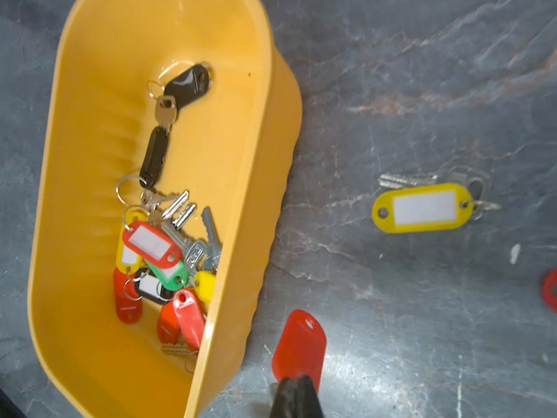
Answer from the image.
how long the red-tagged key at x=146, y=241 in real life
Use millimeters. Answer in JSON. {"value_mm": 47}
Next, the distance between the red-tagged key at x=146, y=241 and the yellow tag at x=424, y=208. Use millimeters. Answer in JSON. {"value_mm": 197}
